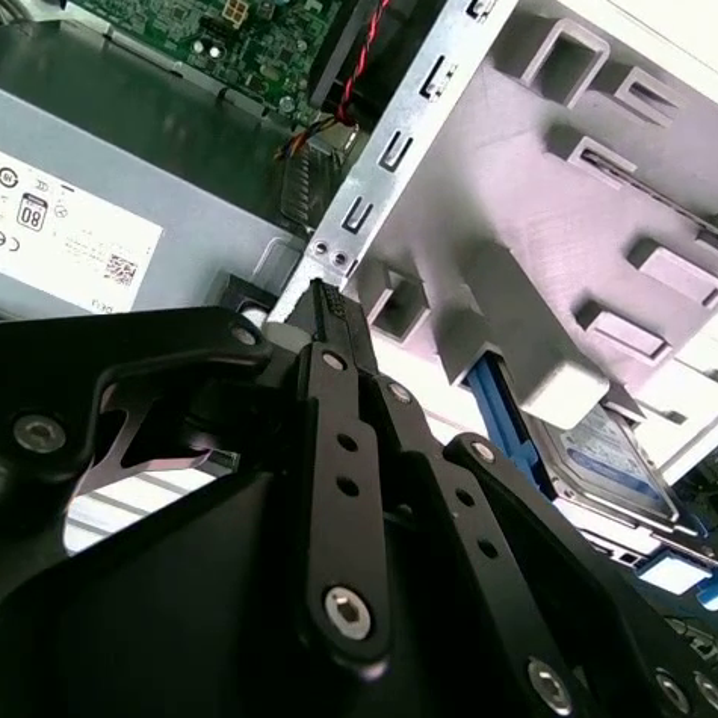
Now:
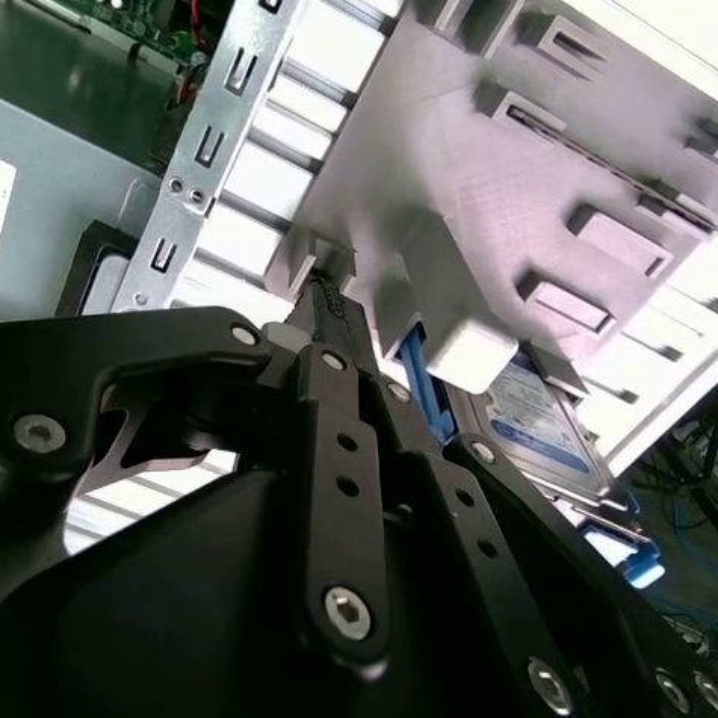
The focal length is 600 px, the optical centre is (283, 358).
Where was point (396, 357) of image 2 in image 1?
[464, 384]
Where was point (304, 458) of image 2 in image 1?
on the gripper
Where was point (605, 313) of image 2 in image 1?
[661, 341]
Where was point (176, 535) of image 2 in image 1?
on the gripper
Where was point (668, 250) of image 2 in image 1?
out of view
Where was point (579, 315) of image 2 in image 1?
[636, 342]
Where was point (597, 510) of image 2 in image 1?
[672, 535]
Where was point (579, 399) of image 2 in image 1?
[636, 423]
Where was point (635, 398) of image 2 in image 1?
[683, 419]
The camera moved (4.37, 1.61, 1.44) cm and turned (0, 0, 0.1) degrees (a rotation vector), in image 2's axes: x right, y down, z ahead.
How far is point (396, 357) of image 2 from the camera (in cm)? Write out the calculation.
In image 1: (464, 384)
Lens distortion: small
Corrected for the turn = (464, 384) rotated by (0, 0, -0.1) degrees = (464, 384)
Parallax in x = 464 - 396 = 68 px
Pixels from centre = 464 - 283 = 181 px
Depth = (focal length · move right - pixels from centre · move ahead) / parallax = (600 · 4.37 - 181 · 1.44) / 68 = (2622 - 260.64) / 68 = 2361.36 / 68 = 34.7 cm
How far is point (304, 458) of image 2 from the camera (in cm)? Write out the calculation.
In image 1: it moves with the camera, so can't triangulate
Estimated depth ≈ 8.7 cm
